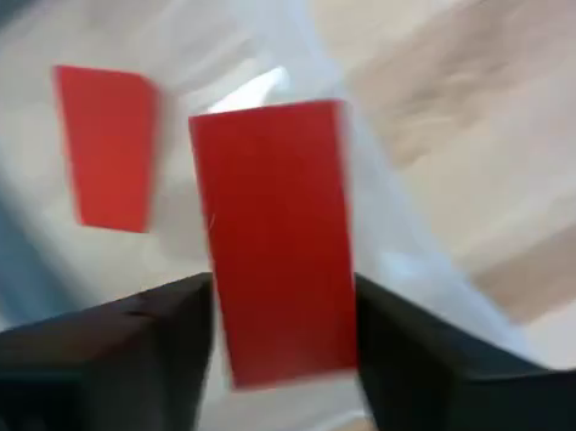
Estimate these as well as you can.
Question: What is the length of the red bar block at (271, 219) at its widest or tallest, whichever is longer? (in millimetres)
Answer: approximately 60 mm

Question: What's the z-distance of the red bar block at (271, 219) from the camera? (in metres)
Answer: approximately 0.084 m

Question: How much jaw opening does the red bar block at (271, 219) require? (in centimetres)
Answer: approximately 3.0 cm

